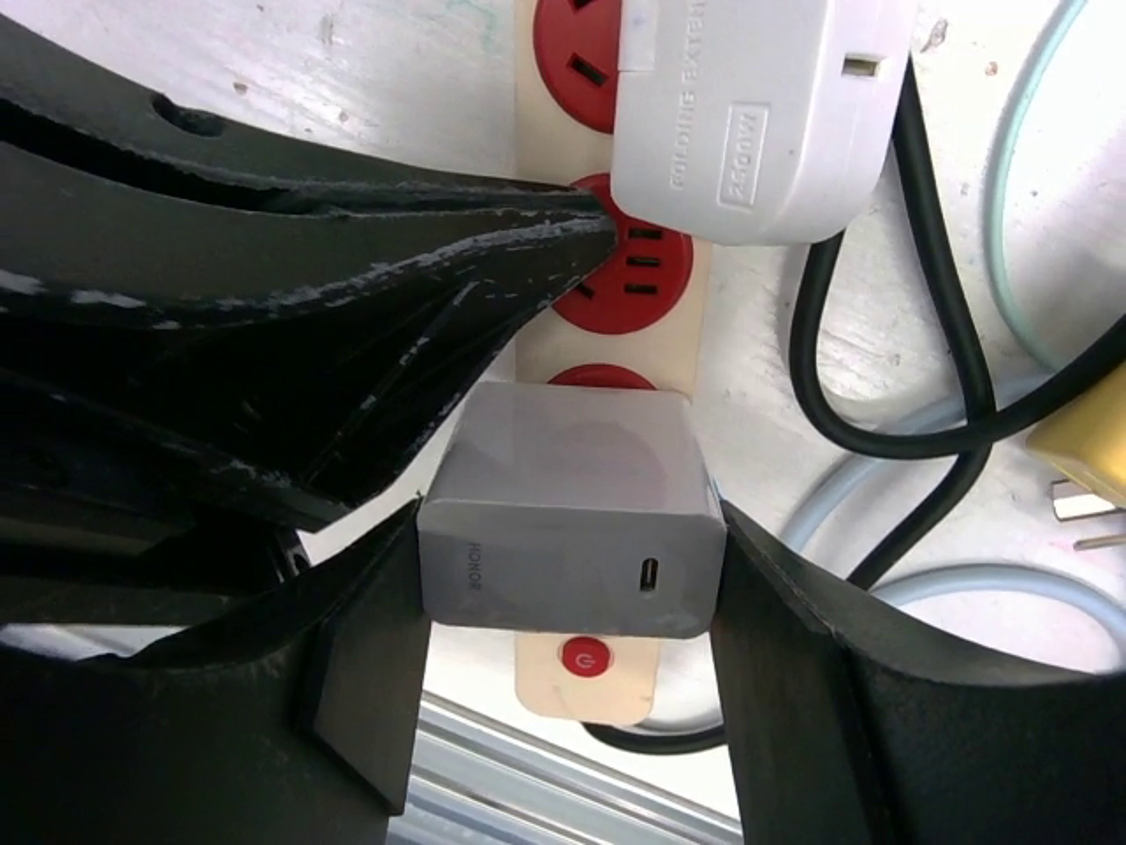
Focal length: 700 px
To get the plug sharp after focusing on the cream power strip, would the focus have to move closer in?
yes
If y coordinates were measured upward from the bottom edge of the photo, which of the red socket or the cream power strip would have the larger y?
the red socket
